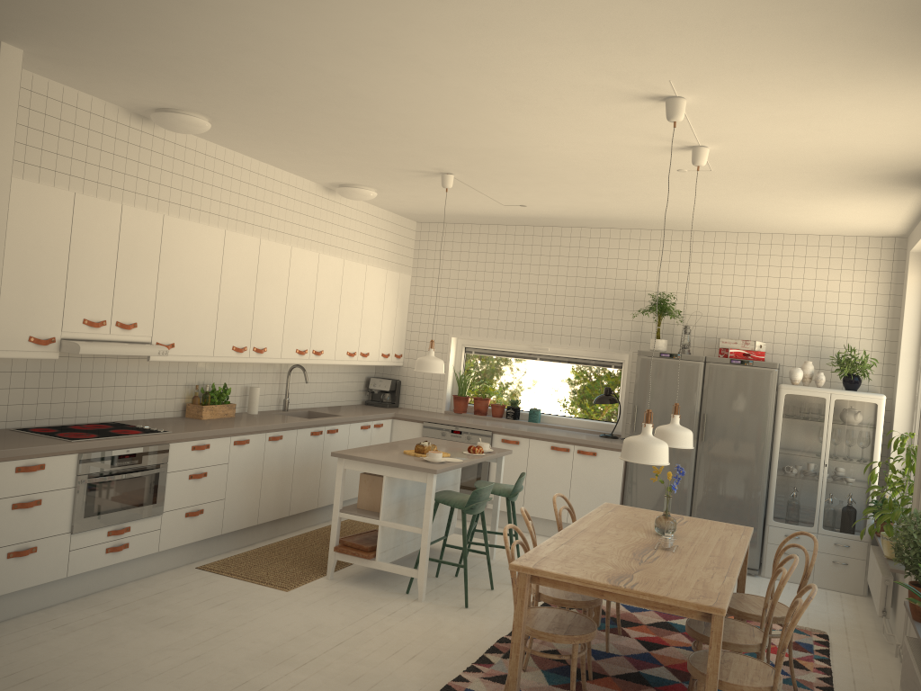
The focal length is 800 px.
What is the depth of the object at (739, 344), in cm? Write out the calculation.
Edges: (718, 342), (766, 346)
Actual span ≈ 40.7 cm
Apparent span = sqrt((766 - 718)^2 + (346 - 342)^2) = 48 px
Distance from the camera = focal length * actual span / apparent span = 800 * 40.7 / 48 = 678.3 cm
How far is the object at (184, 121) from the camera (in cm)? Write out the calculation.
Edges: (150, 116), (210, 127)
Actual span ≈ 37.8 cm
Apparent span = sqrt((210 - 150)^2 + (127 - 116)^2) = 61 px
Distance from the camera = focal length * actual span / apparent span = 800 * 37.8 / 61 = 495.7 cm
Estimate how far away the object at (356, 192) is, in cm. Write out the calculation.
Edges: (335, 190), (376, 195)
Actual span ≈ 35.2 cm
Apparent span = sqrt((376 - 335)^2 + (195 - 190)^2) = 41 px
Distance from the camera = focal length * actual span / apparent span = 800 * 35.2 / 41 = 686.8 cm
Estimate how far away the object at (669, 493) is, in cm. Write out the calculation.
Edges: (676, 465), (665, 536)
Actual span ≈ 38.6 cm
Apparent span = sqrt((676 - 665)^2 + (536 - 465)^2) = 72 px
Distance from the camera = focal length * actual span / apparent span = 800 * 38.6 / 72 = 428.9 cm
